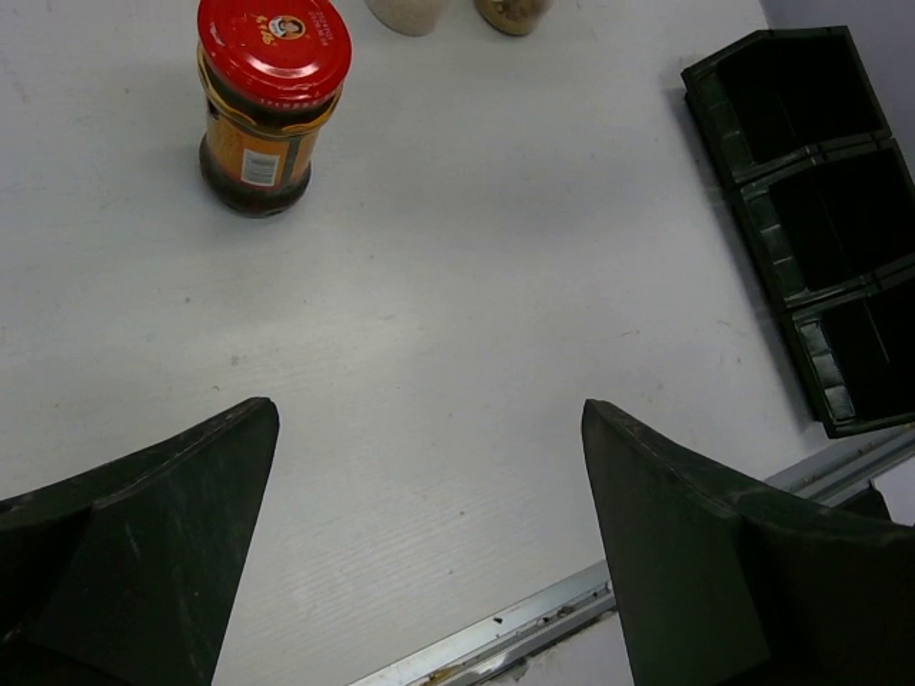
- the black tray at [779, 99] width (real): 4.7 inches
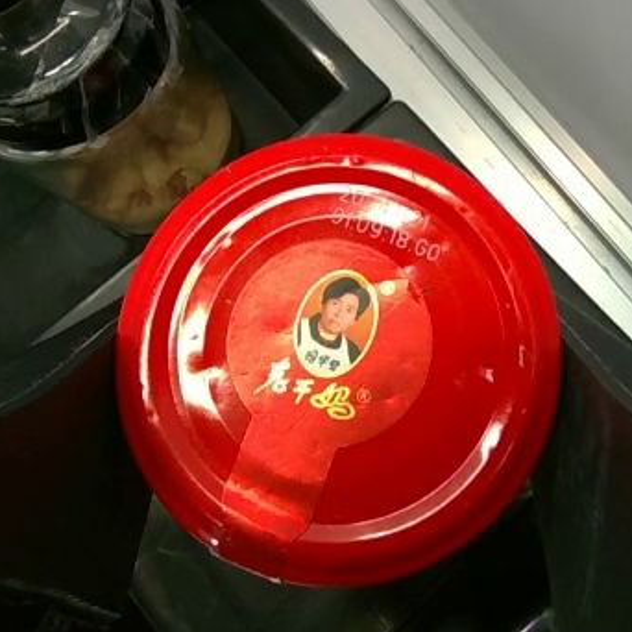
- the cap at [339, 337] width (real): 2.6 inches
